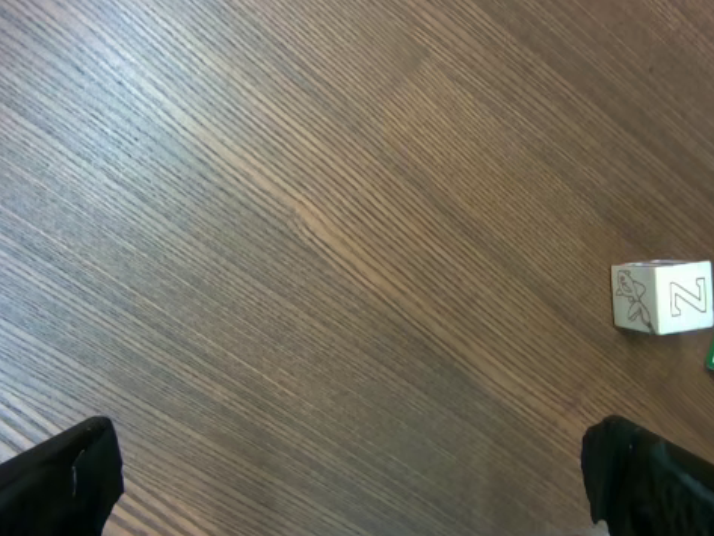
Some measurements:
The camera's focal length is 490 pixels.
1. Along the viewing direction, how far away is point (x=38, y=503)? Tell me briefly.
The camera is 72 millimetres from point (x=38, y=503).
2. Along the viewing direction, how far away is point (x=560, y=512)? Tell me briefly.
The camera is 237 millimetres from point (x=560, y=512).
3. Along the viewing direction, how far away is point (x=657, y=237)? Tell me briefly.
The camera is 245 millimetres from point (x=657, y=237).
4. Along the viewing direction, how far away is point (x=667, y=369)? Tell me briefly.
The camera is 247 millimetres from point (x=667, y=369).
